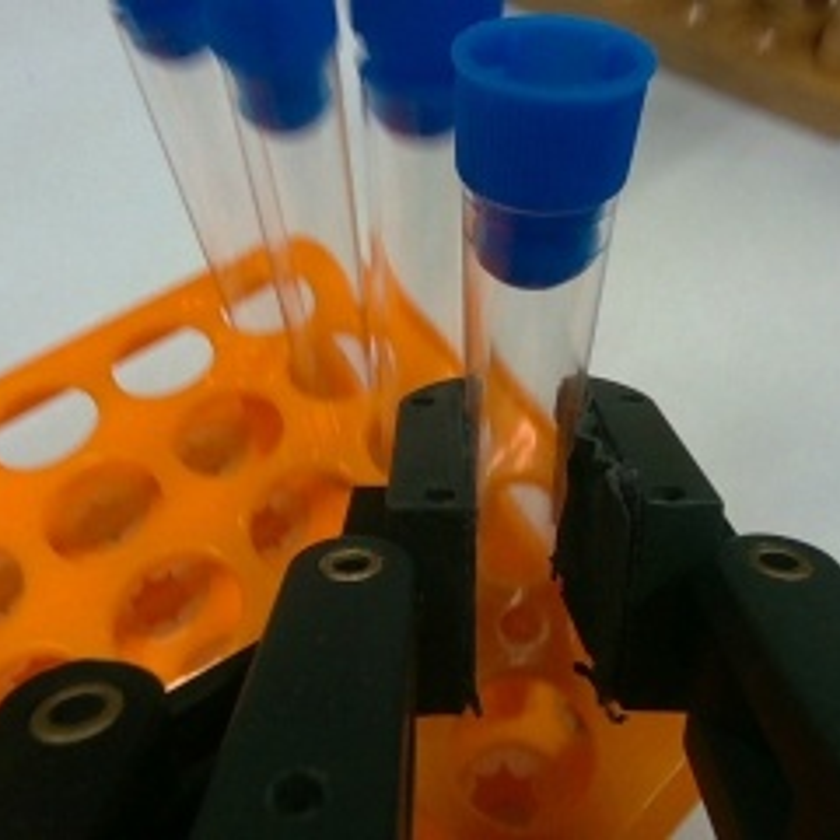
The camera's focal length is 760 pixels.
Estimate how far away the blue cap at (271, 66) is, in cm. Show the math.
Real span ≈ 1.2 cm
Endpoints: (225, 66), (327, 66)
Span in the image = 327 - 225 = 102 px
Depth = focal length * real span / span in the image = 760 * 1.2 / 102 = 8.9 cm
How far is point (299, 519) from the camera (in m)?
0.119
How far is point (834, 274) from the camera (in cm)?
21.8
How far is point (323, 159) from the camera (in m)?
0.100
